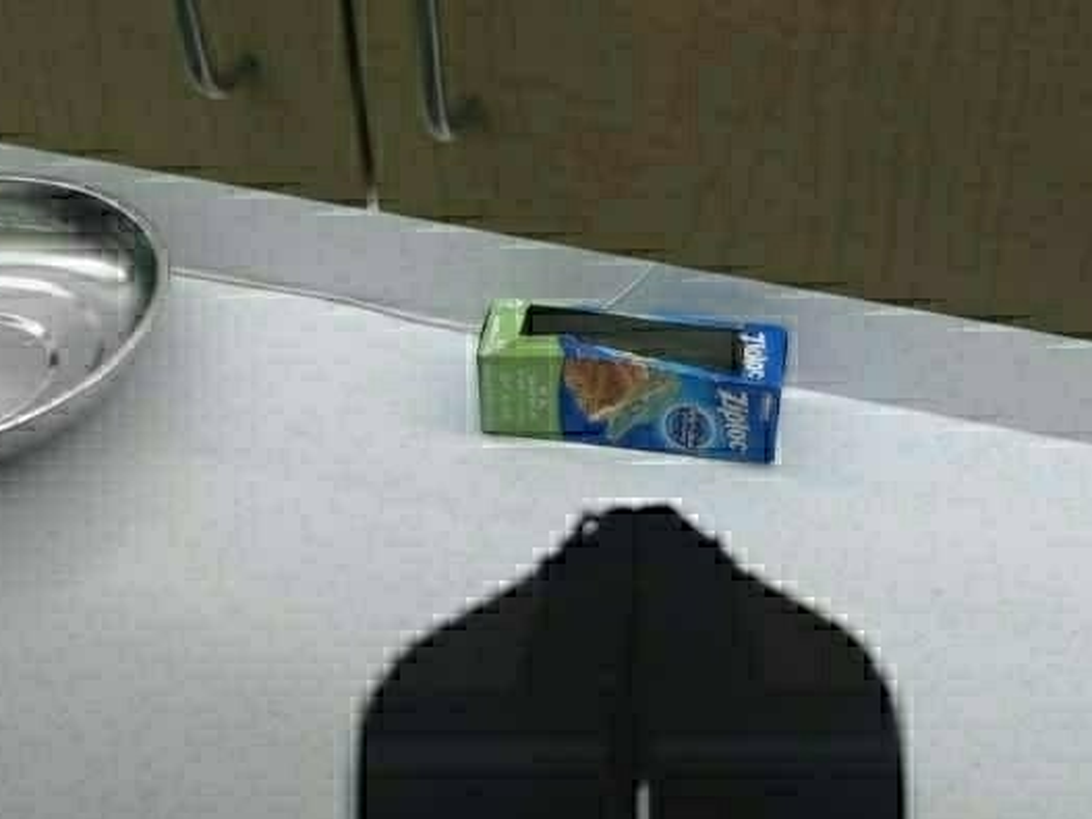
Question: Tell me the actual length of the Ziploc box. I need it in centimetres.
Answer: 17

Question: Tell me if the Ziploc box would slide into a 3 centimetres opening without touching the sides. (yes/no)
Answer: no

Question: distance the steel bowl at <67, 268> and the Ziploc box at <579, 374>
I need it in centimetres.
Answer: 34

